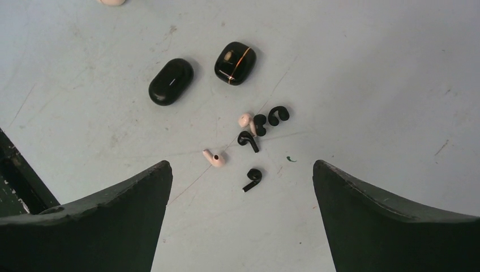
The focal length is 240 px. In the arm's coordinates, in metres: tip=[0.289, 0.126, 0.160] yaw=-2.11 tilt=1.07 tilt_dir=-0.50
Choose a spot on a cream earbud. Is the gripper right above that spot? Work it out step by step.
Cream earbud: pixel (215, 158)
Spot straight below the gripper: (251, 173)
Error right in the image ≈ -0.042 m
Error up in the image ≈ 0.018 m
Image right, in the arm's axes = (cos(yaw), sin(yaw)) = (cos(-2.11), sin(-2.11)) = (-0.513, -0.858)
Image up, in the arm's axes = (-sin(yaw), cos(yaw)) = (0.858, -0.513)
Move = error right × image right + error up × image up = -0.042 × (-0.513, -0.858) + 0.018 × (0.858, -0.513) = (0.037, 0.027) m
Target = tip + move = (0.289, 0.126) + (0.037, 0.027) = (0.326, 0.153) m
Length of the move = √(0.037² + 0.027²) = 0.046 m
Lined up (within 0.02 m)? 0.046 ≥ 0.02, so no
